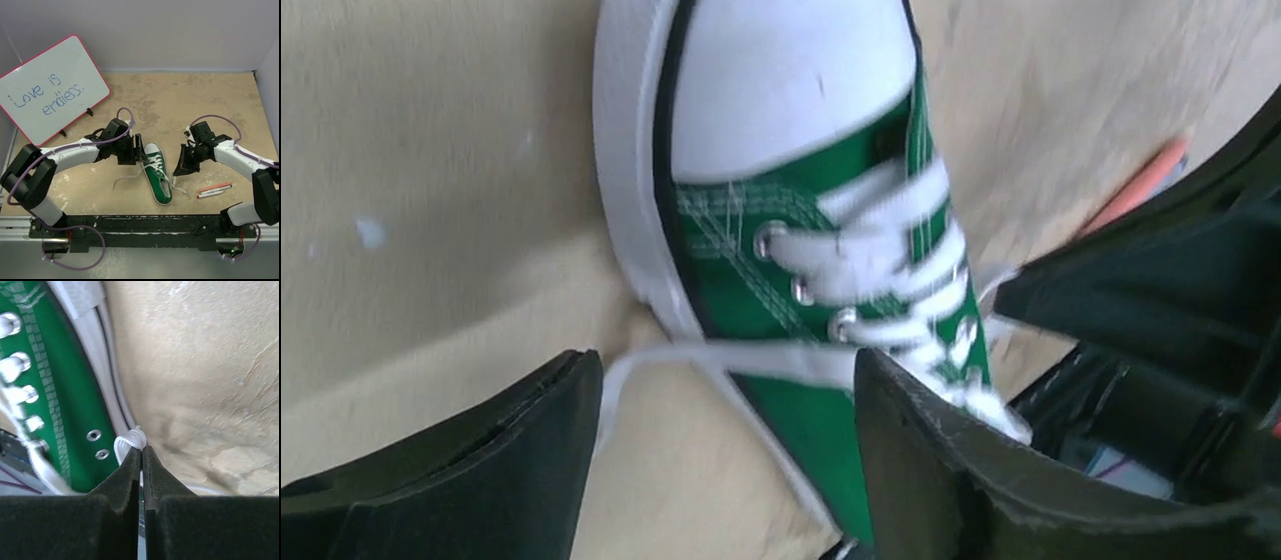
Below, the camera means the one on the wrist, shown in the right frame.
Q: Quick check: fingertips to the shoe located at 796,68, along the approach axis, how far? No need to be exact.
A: about 0.04 m
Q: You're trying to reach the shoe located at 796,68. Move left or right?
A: right
